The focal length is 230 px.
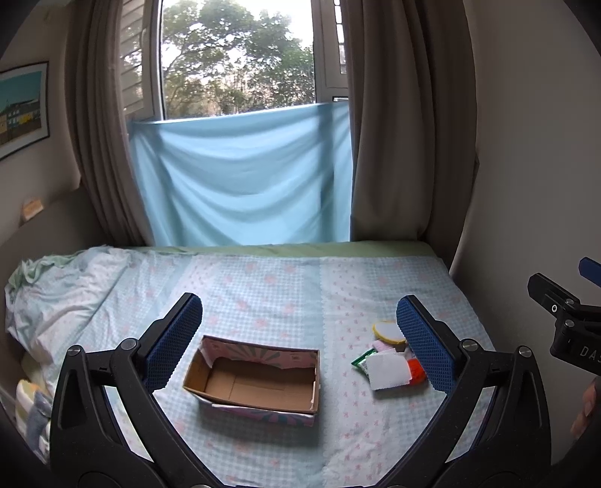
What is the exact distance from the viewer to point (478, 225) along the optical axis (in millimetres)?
800

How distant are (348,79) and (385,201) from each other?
543 mm

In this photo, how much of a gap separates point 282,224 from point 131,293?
0.867 meters

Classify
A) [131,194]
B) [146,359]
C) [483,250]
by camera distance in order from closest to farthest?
[146,359], [483,250], [131,194]

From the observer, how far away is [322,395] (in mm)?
480

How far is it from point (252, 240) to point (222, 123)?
0.680 meters

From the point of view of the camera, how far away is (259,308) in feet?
2.481

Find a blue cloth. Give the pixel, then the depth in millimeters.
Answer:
(240, 176), 1152 millimeters

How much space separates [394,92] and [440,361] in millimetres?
919

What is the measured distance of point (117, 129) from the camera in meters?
0.813

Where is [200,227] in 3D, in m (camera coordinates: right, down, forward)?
(-0.606, -0.013, 1.310)

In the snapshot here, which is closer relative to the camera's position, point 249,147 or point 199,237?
point 249,147

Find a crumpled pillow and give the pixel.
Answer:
[56, 300]

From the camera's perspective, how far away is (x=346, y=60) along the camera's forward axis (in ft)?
2.398

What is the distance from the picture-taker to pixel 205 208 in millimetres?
1243

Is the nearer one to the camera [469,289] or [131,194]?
[469,289]

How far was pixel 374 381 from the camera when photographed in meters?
0.465

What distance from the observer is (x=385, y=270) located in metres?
0.867

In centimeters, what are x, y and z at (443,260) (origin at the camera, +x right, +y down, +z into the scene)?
(73.6, 15.8, 102.8)
